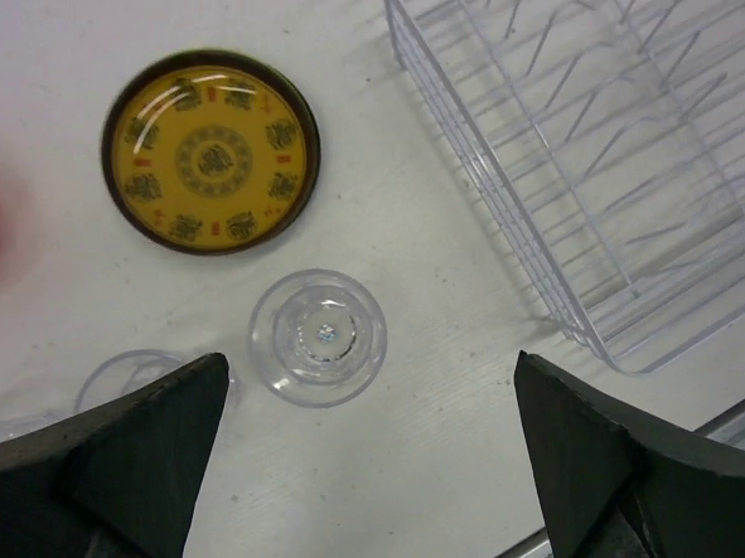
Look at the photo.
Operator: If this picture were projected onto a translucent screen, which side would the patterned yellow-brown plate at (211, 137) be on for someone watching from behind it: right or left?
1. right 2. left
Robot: 1
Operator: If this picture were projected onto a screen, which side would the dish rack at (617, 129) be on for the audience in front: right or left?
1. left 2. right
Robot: 2
